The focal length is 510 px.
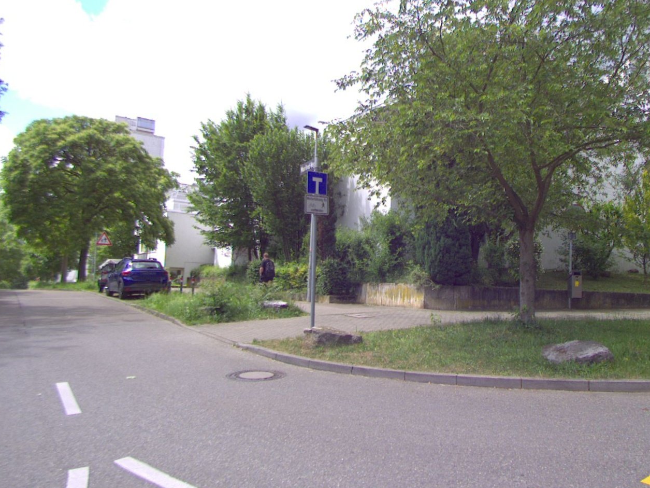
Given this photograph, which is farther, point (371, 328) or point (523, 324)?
point (371, 328)

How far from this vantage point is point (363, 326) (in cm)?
1173

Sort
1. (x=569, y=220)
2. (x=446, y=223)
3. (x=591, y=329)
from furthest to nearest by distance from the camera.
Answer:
(x=446, y=223) > (x=569, y=220) > (x=591, y=329)

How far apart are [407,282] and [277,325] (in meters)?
6.23

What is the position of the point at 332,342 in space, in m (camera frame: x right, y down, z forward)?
(0.13, 1.54, 8.33)

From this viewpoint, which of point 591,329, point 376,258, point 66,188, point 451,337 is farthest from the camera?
point 66,188

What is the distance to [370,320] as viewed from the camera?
12.8m

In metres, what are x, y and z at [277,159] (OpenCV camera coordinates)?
(-2.06, -3.60, 23.28)

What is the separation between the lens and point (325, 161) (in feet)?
29.2

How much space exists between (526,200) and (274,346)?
5.91 metres

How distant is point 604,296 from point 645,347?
9951 millimetres

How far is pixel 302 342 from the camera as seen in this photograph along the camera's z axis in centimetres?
857

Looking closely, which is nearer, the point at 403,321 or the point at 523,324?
the point at 523,324

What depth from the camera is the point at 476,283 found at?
16.0m

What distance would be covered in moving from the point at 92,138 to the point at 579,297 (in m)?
31.0

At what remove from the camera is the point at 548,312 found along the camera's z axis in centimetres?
1434

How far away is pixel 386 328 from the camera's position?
34.7 feet

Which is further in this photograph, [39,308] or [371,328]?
[39,308]

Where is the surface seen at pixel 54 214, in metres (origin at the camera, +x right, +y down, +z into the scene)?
(-16.70, -1.71, 33.85)

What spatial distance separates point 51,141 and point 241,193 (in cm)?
1357

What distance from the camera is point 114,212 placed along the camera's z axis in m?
40.2

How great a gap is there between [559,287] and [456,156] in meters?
8.33

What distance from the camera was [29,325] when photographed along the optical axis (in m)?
12.1
